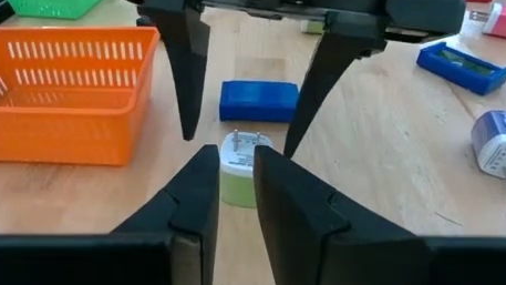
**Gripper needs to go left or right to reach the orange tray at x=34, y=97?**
left

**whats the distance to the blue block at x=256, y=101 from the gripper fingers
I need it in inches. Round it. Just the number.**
7

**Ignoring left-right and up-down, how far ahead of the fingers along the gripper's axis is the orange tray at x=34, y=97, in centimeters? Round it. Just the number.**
20

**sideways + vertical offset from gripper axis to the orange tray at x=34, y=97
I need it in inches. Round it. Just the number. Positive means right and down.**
-6, 2

